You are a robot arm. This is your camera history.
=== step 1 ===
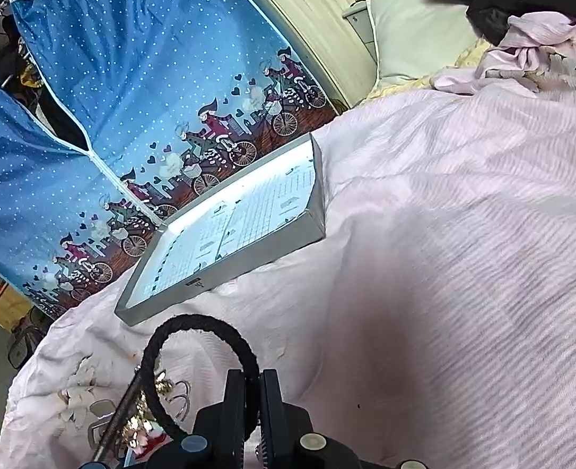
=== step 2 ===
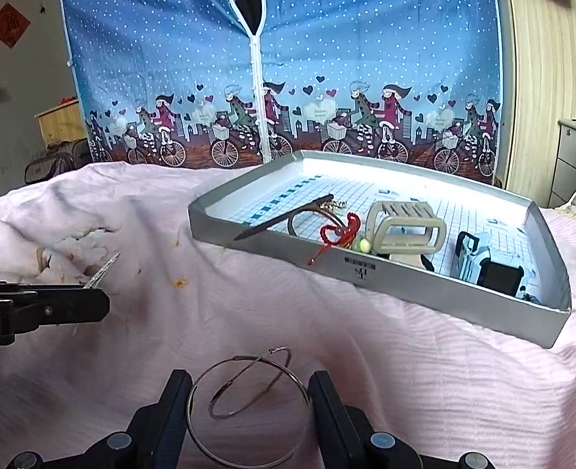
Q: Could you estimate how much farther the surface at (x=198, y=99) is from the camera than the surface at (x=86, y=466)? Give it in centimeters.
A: 93.3 cm
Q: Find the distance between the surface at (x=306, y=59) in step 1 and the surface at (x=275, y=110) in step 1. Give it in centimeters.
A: 26.1 cm
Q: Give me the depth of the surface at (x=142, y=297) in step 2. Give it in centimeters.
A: 23.2 cm
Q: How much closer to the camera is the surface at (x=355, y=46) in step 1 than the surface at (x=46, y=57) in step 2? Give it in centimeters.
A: 31.9 cm
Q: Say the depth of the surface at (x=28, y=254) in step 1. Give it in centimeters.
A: 104.4 cm
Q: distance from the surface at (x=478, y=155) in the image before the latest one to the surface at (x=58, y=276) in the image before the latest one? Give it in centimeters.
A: 144.5 cm
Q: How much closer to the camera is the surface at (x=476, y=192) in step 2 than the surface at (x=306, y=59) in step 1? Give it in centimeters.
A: 73.5 cm
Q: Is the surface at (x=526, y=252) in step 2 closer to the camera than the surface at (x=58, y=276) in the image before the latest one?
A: yep
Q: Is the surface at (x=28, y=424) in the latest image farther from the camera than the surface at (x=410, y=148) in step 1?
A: nope
